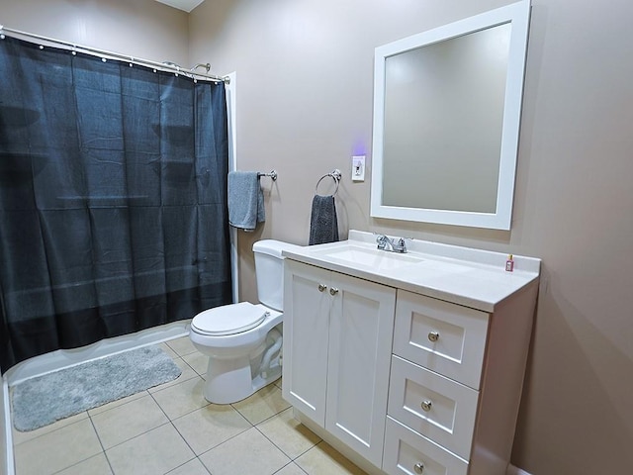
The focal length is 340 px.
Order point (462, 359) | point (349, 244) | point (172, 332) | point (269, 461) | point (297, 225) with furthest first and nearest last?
point (172, 332)
point (297, 225)
point (349, 244)
point (269, 461)
point (462, 359)

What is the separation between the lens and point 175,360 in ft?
7.57

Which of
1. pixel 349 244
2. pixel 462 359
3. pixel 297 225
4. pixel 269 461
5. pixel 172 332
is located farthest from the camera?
pixel 172 332

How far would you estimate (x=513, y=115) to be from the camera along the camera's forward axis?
129cm

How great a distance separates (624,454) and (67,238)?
2.81m

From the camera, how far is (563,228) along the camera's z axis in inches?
48.4

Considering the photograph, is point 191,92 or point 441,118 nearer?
point 441,118

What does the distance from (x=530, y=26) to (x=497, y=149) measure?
0.43 meters

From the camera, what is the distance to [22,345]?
201 cm

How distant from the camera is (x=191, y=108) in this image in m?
2.47

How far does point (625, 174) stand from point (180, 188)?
2.41 meters

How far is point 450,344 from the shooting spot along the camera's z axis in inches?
42.2

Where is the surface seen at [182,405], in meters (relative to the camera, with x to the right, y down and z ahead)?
(-0.73, 0.91, 1.86)

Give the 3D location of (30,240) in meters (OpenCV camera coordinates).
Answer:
(-1.64, 0.02, 1.97)

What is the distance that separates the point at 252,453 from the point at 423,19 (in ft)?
6.78

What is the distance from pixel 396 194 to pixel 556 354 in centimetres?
92

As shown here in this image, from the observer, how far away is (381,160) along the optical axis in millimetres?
1712

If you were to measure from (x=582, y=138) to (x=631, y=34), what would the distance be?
32cm

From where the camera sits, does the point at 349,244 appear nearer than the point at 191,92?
Yes

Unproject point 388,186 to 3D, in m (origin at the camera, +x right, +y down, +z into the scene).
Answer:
(0.36, -0.25, 1.71)

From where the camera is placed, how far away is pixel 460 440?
107cm

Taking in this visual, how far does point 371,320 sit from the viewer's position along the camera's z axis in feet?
4.22

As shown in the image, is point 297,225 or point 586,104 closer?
point 586,104
